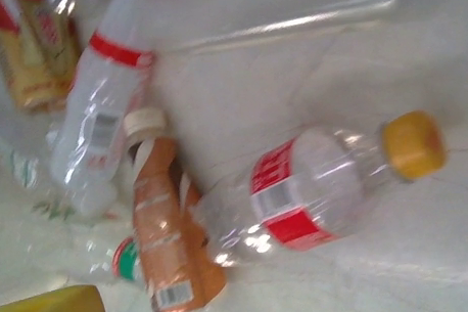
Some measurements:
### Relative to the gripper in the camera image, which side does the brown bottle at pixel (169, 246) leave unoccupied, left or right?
right

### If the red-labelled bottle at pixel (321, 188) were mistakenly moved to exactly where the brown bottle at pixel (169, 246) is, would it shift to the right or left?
left

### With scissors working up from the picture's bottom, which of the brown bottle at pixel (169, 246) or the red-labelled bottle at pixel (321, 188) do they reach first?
the brown bottle

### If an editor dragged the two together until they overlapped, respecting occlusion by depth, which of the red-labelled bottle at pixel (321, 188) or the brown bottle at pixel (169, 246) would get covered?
the brown bottle

